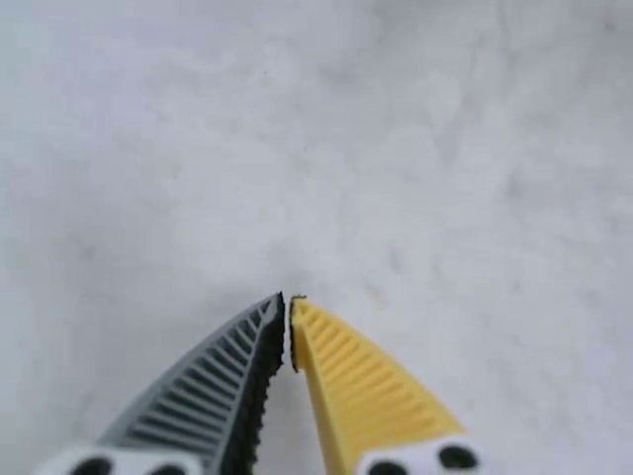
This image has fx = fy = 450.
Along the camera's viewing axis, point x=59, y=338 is 19 cm out.
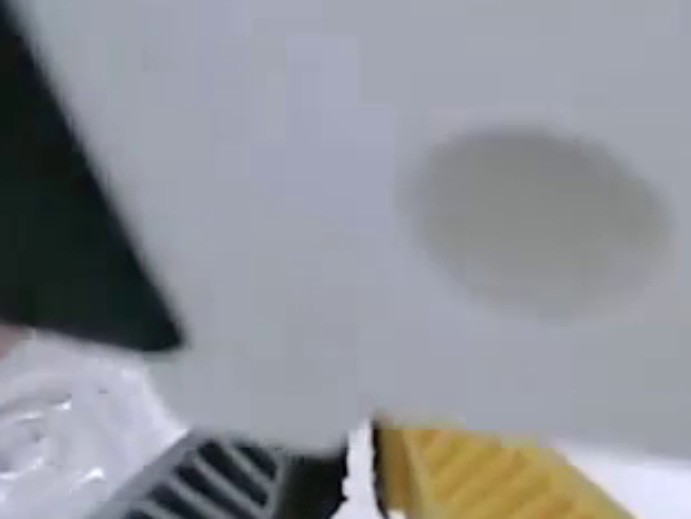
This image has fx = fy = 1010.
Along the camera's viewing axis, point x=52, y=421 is 27 cm out.
